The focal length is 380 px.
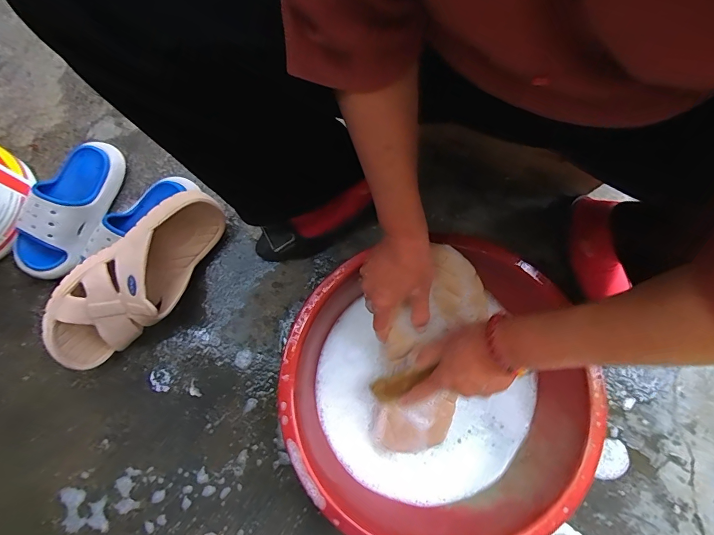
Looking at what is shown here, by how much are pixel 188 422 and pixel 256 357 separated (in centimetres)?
12.6

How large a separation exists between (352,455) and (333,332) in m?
0.158

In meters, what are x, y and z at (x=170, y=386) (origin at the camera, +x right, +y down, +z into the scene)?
(-0.266, 0.171, 0.548)

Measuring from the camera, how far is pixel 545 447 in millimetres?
474

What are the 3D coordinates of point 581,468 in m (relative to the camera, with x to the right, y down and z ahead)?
(0.251, 0.225, 0.429)

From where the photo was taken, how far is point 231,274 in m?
0.586

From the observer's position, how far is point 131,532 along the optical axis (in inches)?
19.66

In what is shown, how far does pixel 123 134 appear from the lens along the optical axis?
0.631 metres

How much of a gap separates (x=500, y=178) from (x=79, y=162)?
64.9cm

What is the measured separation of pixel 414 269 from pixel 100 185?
0.502 meters

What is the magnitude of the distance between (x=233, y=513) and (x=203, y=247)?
36.5 centimetres

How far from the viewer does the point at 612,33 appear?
0.187m

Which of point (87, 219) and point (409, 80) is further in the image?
point (87, 219)

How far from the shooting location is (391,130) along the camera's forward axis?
316 millimetres

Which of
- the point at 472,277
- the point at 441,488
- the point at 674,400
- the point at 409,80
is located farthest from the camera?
the point at 674,400

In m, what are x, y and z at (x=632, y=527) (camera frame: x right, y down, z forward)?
(0.370, 0.350, 0.515)

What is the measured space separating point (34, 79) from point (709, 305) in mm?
926

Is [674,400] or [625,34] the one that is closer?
[625,34]

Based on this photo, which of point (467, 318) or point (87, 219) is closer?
point (467, 318)

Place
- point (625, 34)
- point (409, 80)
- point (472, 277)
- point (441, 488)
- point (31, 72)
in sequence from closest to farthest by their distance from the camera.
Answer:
point (625, 34), point (409, 80), point (472, 277), point (441, 488), point (31, 72)

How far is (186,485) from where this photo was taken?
1.694 feet

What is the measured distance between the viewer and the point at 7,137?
24.35 inches

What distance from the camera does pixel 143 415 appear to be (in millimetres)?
541
